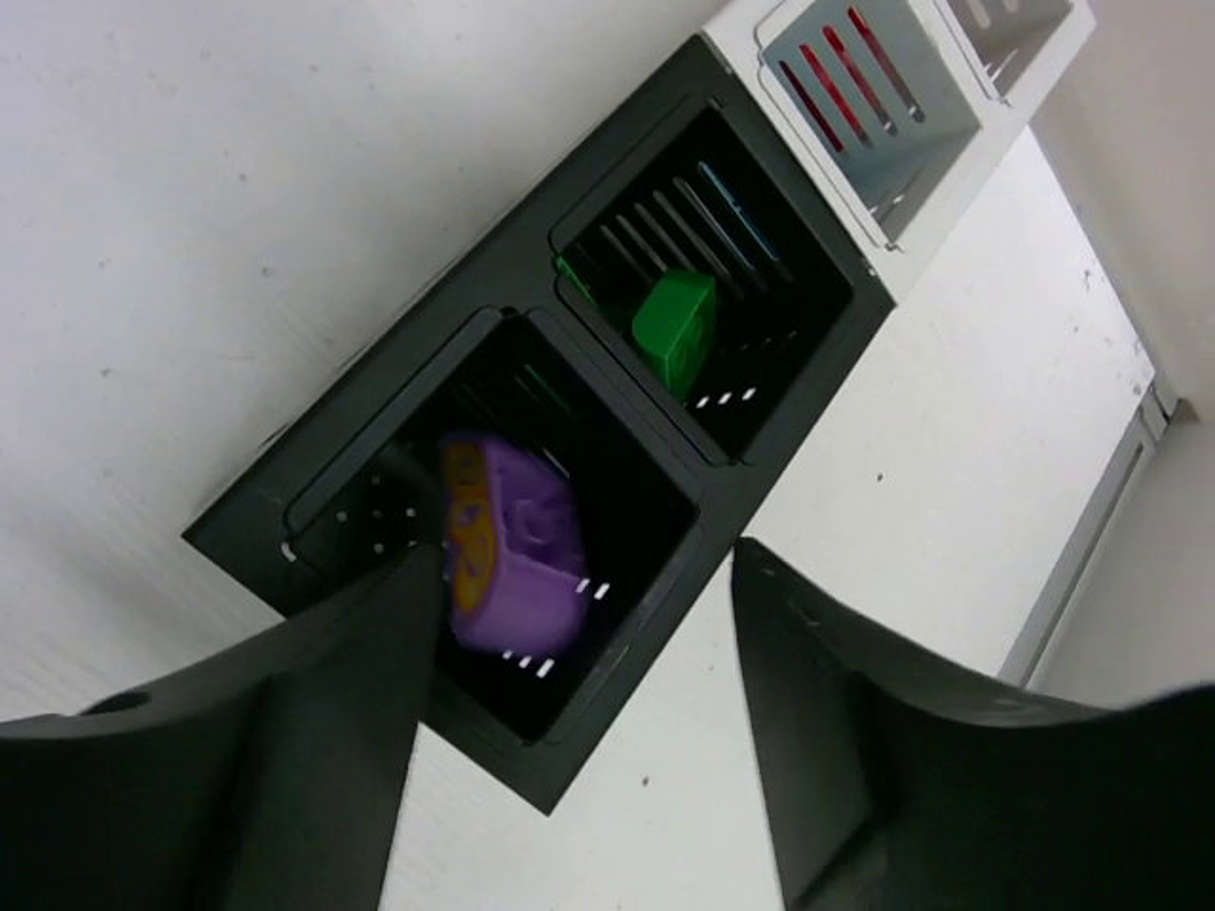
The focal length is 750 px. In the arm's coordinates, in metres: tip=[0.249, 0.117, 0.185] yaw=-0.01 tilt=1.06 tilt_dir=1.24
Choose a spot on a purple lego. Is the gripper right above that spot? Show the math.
Purple lego: pixel (517, 560)
Where the gripper would land: (510, 554)
Error right in the image ~ 0.002 m
Error up in the image ~ -0.001 m
Image right, in the arm's axes = (cos(yaw), sin(yaw)) = (cos(-0.01), sin(-0.01)) = (1.000, -0.010)
Image up, in the arm's axes = (-sin(yaw), cos(yaw)) = (0.010, 1.000)
Move = error right * image right + error up * image up = 0.002 * (1.000, -0.010) + (-0.001) * (0.010, 1.000) = (0.002, -0.001) m
Goal = tip + move = (0.249, 0.117) + (0.002, -0.001) = (0.251, 0.116) m
Distance to move = sqrt(0.002**2 + (-0.001)**2) = 0.002 m
Lined up (within 0.02 m)? 0.002 < 0.02, so yes
